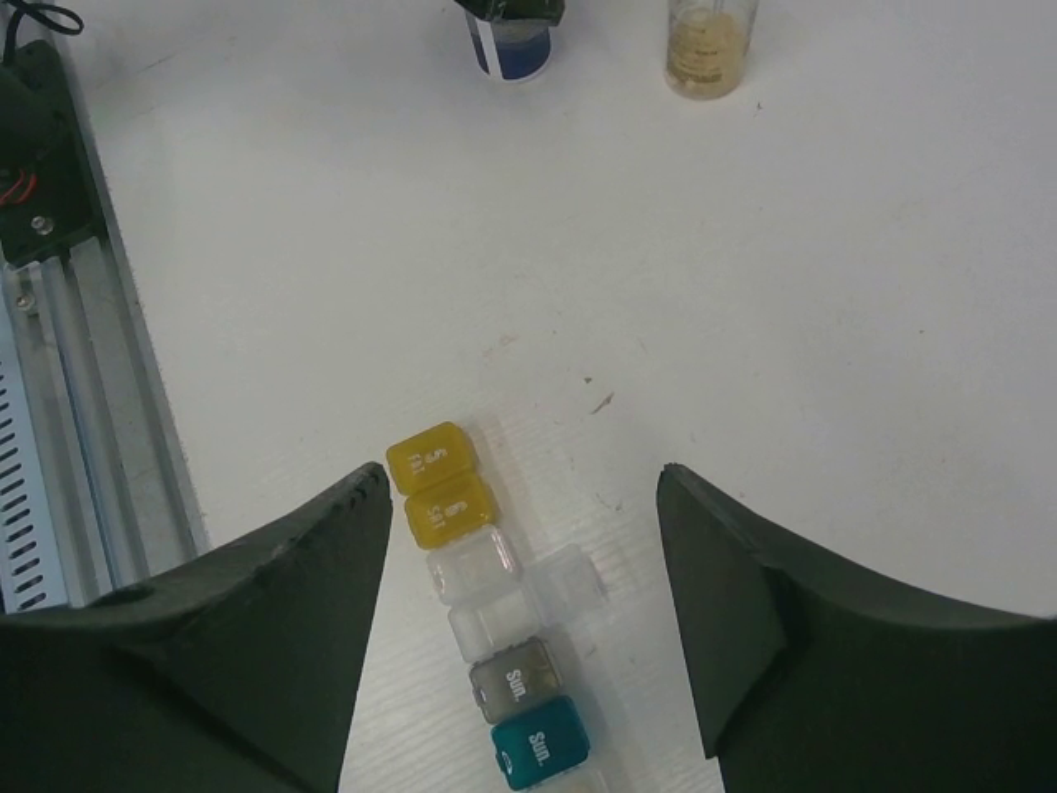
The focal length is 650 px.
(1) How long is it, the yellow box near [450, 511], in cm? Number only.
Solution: 4.2
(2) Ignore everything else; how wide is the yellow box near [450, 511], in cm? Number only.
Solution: 2.7
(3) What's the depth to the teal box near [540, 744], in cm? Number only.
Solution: 28.3
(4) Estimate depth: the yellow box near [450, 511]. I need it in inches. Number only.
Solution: 12.7
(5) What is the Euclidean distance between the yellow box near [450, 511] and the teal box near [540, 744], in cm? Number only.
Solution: 11.4
